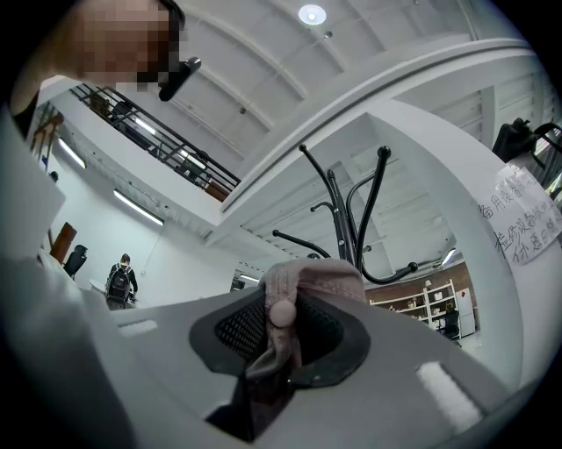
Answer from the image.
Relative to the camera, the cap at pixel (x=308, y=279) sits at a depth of 0.10 m.
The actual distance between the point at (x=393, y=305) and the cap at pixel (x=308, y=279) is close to 5.14 m.
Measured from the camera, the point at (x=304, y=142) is 1.11 m away.
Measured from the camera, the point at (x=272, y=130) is 3.45 m away.
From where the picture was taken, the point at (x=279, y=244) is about 2.73 m away.
